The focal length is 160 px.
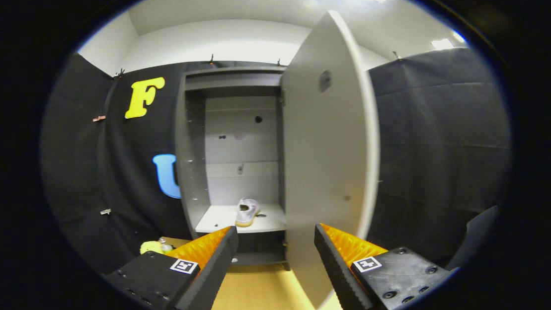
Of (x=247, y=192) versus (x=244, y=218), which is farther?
(x=247, y=192)

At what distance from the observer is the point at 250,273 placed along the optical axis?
0.537 metres

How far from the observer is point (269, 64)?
97.9 centimetres

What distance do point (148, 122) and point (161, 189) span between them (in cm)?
43.7

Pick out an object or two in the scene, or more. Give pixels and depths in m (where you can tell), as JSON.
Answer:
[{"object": "yellow-tan floor", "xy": [259, 296]}, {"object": "tall grey shoe cabinet", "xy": [194, 172], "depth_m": 0.551}]

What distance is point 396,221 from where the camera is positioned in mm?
707

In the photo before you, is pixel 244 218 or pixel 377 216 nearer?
pixel 244 218

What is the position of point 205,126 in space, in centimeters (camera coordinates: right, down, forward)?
(-32.3, -15.1, 69.9)

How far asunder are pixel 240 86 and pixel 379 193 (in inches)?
40.01

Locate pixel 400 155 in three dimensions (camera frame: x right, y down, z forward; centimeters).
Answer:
(71.7, 0.0, 73.5)

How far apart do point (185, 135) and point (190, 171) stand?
14.5 cm

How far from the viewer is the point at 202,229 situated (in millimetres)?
464

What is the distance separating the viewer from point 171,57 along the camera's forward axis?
76.4 centimetres

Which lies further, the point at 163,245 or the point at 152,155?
the point at 152,155

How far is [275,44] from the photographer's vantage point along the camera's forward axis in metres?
1.001

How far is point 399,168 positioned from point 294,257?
2.555ft

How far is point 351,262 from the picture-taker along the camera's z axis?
73 mm

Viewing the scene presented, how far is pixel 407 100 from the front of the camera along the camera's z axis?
652 mm
